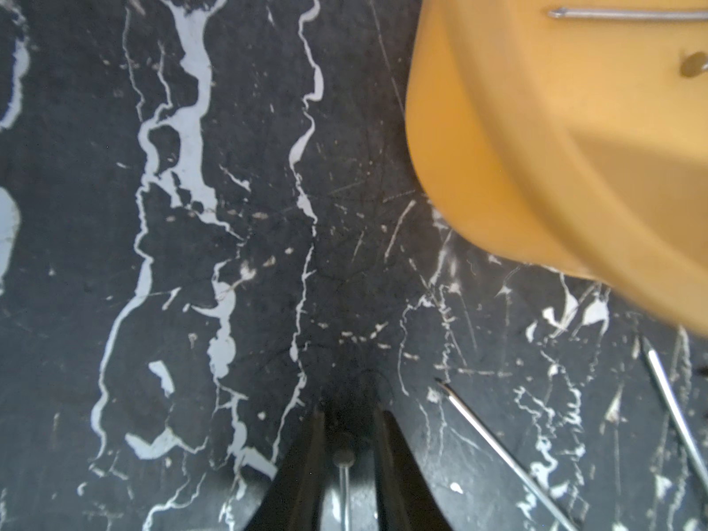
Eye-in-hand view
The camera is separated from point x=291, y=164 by 9 cm.
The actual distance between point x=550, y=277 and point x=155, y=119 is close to 13 cm.
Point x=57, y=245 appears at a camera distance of 9 cm.
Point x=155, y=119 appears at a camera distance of 9 cm.
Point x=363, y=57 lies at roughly 9 cm from the camera.
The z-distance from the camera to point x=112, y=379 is 9 cm.
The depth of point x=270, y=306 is 9 cm.
